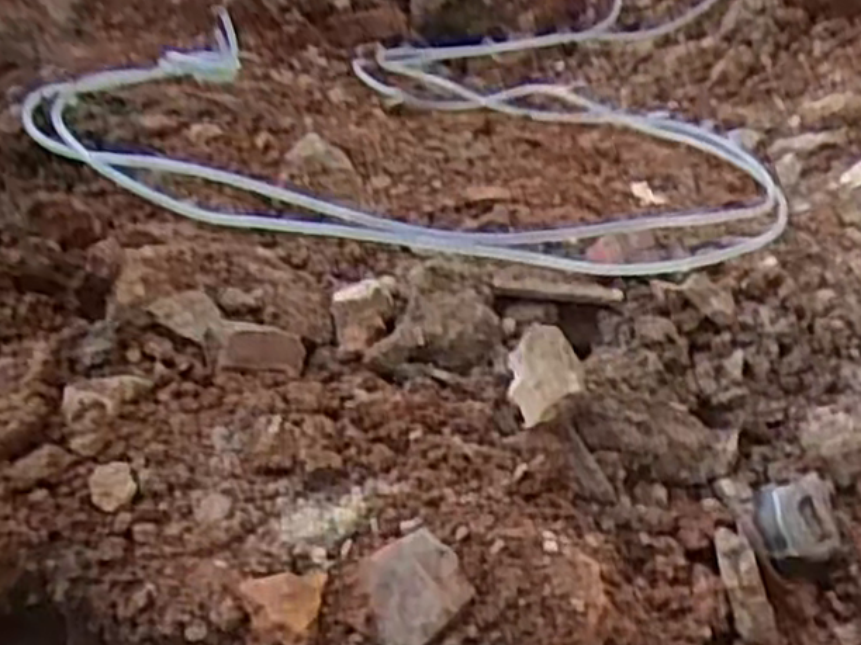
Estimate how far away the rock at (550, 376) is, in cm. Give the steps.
Endpoints: (536, 323), (536, 426)
Actual size ≈ 7.4 cm
Size in pixels = 426 - 323 = 103 px
Focal length ≈ 1050 px
Depth = focal length · actual size / size in pixels = 1050 · 7.4 / 103 = 75.4 cm
